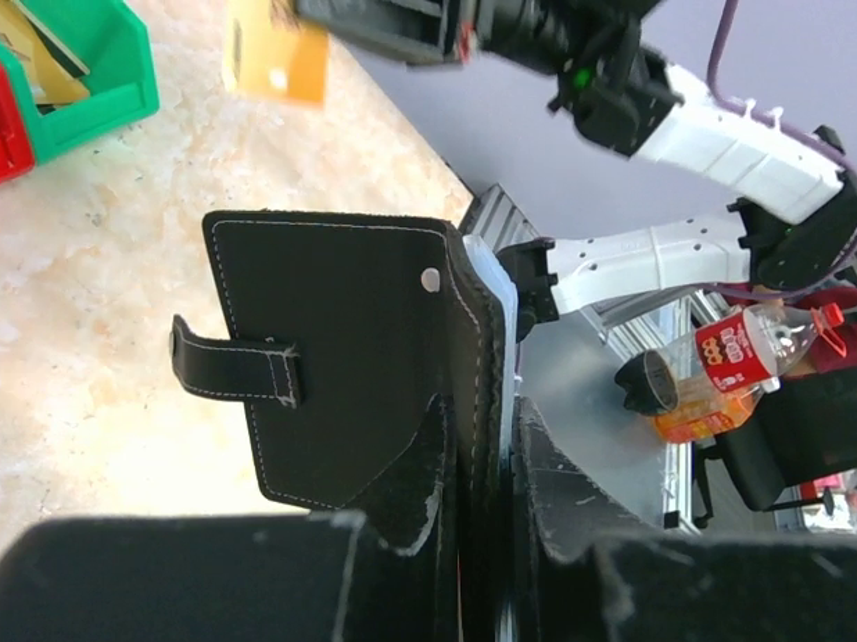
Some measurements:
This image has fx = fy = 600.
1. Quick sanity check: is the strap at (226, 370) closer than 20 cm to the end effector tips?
yes
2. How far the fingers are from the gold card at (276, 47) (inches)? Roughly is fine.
10
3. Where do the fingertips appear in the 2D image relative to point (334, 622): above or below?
above
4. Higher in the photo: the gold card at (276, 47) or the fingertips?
the gold card at (276, 47)
